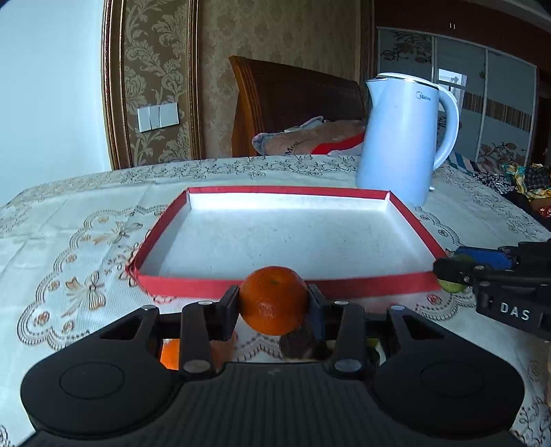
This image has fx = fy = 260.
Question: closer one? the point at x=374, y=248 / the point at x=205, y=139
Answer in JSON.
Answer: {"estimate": "point at x=374, y=248"}

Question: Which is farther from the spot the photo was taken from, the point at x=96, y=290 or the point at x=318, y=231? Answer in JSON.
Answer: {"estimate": "point at x=318, y=231"}

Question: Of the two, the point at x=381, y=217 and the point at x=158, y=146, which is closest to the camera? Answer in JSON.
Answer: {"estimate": "point at x=381, y=217"}

